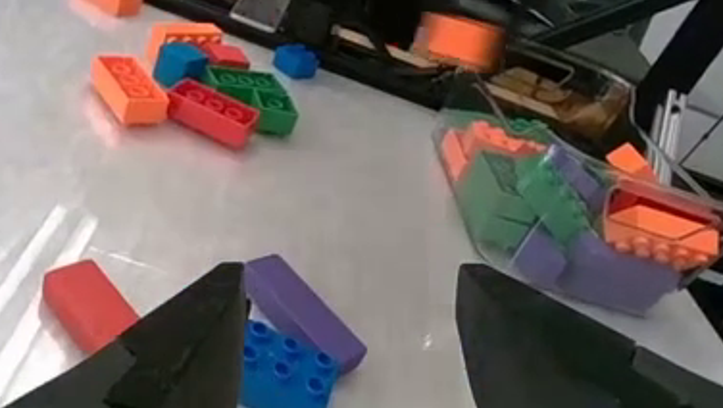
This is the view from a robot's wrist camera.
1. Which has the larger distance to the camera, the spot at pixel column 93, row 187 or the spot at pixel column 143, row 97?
The spot at pixel column 143, row 97.
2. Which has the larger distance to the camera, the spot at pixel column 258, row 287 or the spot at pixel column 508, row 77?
The spot at pixel column 508, row 77.
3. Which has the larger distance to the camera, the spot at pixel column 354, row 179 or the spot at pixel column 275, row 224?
The spot at pixel column 354, row 179.
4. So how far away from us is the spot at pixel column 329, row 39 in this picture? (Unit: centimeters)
65.8 cm.
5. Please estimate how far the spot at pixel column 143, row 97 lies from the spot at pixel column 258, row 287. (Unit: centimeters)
17.8 cm.
